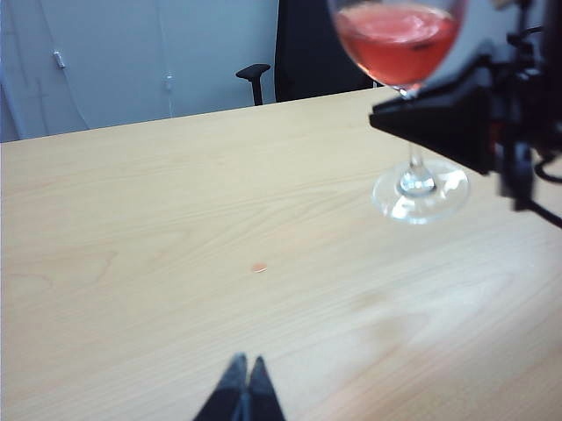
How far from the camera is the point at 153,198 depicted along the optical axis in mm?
464

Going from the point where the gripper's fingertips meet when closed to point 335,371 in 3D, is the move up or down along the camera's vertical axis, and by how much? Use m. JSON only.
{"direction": "down", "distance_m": 0.069}

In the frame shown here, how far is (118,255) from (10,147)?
0.363m

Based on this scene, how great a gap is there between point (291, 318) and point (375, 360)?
2.68 inches

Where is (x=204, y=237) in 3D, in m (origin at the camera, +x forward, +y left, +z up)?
(0.397, 0.084, -0.026)

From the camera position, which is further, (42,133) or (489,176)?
(42,133)

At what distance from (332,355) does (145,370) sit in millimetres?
126

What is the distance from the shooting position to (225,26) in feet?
5.922

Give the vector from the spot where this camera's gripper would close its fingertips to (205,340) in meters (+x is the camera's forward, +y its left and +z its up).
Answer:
(0.192, 0.050, -0.055)

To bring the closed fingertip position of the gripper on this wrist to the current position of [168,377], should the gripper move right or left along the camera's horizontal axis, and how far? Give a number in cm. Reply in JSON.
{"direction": "left", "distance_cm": 6.9}

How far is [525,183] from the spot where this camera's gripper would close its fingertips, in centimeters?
18.4

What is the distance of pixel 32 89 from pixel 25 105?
2.79 inches

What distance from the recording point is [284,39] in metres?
1.794

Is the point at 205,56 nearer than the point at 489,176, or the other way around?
the point at 489,176

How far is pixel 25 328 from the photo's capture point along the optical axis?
0.295 meters

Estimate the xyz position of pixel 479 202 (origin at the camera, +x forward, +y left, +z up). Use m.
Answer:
(0.466, -0.222, 0.011)

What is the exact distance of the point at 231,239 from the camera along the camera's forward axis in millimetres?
394

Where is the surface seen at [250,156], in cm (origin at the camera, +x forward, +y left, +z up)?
(57.3, 5.4, 7.9)

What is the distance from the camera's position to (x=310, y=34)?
1745 mm

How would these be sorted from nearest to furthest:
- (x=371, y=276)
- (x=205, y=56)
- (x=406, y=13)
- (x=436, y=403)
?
(x=406, y=13)
(x=436, y=403)
(x=371, y=276)
(x=205, y=56)

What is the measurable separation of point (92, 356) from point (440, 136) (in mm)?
274

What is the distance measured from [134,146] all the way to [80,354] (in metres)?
0.387

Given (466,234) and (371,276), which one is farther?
(466,234)

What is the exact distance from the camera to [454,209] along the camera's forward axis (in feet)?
1.481

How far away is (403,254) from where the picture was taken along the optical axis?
1.235 feet

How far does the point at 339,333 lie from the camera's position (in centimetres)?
29.3

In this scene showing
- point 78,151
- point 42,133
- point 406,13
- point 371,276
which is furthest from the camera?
point 42,133
